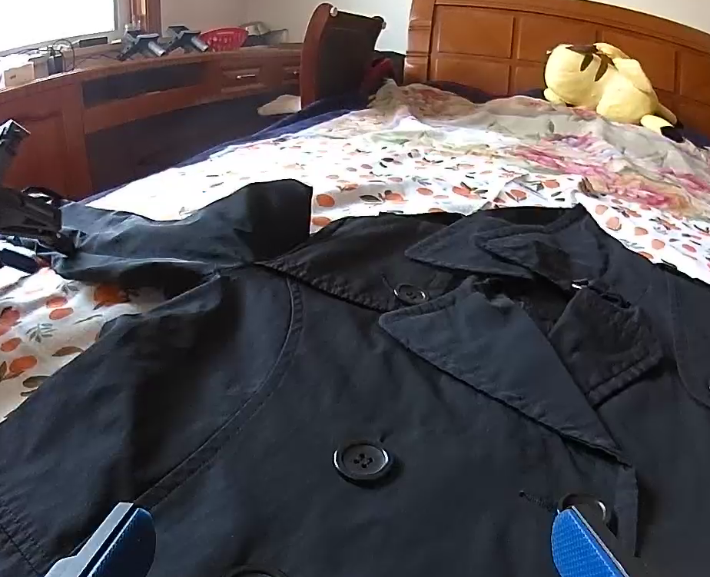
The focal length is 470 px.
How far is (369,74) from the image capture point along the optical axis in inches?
57.58

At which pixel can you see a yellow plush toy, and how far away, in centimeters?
(602, 80), 128.0 centimeters

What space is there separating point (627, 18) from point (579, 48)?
349 millimetres

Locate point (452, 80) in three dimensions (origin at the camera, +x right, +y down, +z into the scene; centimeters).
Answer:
(35.9, -80.1, 168.3)

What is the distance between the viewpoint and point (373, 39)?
4.553 ft

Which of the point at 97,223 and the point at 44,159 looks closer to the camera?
the point at 97,223

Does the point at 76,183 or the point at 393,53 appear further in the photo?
the point at 393,53

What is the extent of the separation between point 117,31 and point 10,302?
5.541ft

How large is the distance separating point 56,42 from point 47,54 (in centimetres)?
16.0

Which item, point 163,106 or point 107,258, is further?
point 163,106

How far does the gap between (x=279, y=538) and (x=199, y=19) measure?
215.2cm

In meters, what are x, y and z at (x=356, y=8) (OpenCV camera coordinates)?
(0.003, -1.221, 1.830)

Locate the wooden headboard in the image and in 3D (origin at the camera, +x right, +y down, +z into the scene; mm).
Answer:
(587, 32), at (812, -955, 1406)

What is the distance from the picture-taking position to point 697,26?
1.225 m

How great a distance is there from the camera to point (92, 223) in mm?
393

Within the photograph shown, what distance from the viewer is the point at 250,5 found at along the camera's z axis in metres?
2.010

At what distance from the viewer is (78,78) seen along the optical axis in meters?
0.986

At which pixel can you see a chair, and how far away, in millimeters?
[342, 48], 1233 millimeters

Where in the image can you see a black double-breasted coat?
(357, 432)

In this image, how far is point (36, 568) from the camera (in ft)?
0.407

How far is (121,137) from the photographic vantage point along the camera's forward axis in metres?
1.189
